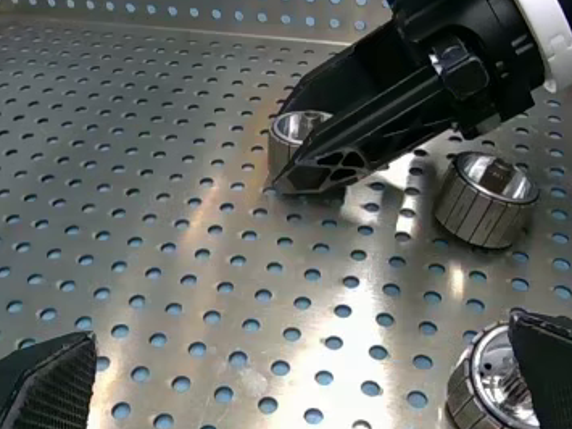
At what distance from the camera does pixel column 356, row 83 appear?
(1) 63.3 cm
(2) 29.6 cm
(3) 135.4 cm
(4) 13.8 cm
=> 2
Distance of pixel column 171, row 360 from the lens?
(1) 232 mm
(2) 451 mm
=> 1
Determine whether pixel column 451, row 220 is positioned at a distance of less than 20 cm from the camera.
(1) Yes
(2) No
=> 2
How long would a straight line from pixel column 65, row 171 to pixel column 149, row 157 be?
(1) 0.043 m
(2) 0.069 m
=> 1
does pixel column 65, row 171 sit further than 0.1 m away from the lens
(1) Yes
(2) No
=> 1
